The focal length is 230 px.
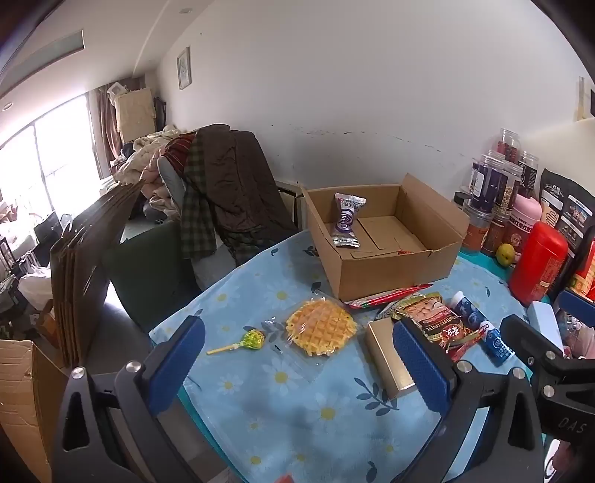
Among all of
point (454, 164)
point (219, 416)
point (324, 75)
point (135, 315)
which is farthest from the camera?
point (135, 315)

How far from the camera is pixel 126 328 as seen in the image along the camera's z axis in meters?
1.035

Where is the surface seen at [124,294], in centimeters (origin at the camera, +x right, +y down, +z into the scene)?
(-80.0, 20.2, 83.0)

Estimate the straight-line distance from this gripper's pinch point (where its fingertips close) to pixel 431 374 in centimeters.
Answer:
8.3

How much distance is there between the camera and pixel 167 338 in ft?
0.909

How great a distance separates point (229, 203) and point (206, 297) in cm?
56.9

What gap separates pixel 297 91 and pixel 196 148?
482 mm

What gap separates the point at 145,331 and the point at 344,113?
139.7cm

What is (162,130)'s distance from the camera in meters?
2.185

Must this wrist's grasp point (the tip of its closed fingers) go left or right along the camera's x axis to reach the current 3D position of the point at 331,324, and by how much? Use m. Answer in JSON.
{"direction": "right", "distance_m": 0.045}

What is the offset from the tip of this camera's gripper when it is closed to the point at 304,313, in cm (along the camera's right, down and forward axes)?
(1.0, 4.7, 16.4)

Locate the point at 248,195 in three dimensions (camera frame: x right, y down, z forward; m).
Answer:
(-0.196, -0.227, 0.902)

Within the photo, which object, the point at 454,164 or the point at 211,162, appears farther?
the point at 211,162

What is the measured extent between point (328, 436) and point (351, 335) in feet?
0.436

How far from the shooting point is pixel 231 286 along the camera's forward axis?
0.352 m

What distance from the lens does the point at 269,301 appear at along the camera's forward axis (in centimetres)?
33.7

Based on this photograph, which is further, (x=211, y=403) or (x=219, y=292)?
(x=219, y=292)

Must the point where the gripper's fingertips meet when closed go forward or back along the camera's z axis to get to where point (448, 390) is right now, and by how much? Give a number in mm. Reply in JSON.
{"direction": "back", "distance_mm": 77}

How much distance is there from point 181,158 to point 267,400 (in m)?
0.800

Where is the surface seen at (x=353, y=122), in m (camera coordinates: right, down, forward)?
(0.202, -0.460, 0.706)

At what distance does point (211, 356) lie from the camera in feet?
0.864

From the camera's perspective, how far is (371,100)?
2.004 ft

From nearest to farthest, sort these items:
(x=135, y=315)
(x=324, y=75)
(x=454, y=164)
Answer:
1. (x=454, y=164)
2. (x=324, y=75)
3. (x=135, y=315)

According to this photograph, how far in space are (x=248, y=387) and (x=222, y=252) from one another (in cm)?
69.0

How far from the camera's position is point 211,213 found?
80.4 centimetres

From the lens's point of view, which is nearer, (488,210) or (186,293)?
(488,210)

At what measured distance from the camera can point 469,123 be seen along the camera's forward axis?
424mm
